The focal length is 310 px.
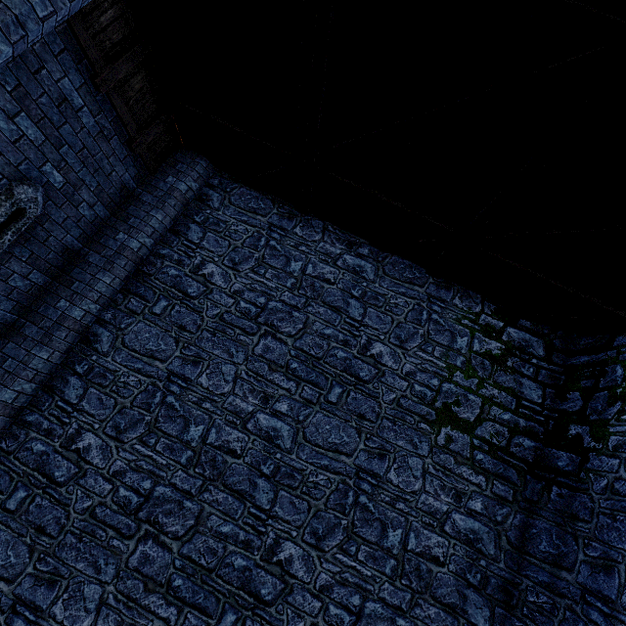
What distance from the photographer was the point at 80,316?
5258 millimetres

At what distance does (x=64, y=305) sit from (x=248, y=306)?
3015 millimetres

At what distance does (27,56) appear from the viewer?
3.65 metres

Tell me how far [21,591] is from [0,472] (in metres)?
1.61

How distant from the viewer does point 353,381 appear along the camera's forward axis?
5.55 m

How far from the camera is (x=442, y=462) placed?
5.24 metres

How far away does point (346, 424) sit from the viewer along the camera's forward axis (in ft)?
17.4

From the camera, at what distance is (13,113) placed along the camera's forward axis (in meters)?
3.77

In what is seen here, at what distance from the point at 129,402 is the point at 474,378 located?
6023 millimetres

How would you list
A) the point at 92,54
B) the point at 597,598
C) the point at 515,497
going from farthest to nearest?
the point at 515,497 > the point at 92,54 > the point at 597,598

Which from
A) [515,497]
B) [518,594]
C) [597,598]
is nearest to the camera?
[597,598]

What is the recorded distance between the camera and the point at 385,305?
239 inches

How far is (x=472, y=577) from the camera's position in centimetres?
474

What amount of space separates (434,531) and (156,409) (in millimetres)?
4848

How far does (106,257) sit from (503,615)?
8396mm

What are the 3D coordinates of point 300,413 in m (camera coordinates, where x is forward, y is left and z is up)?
(5.30, 0.21, -1.70)

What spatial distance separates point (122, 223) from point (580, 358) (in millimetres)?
8709

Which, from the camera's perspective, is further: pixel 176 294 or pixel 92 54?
pixel 176 294

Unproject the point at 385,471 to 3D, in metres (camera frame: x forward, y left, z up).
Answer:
(5.12, -1.19, -2.60)

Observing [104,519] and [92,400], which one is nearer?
[104,519]

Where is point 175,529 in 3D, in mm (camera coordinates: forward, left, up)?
(4617, 2027, -3196)

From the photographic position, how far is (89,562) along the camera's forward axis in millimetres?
4406
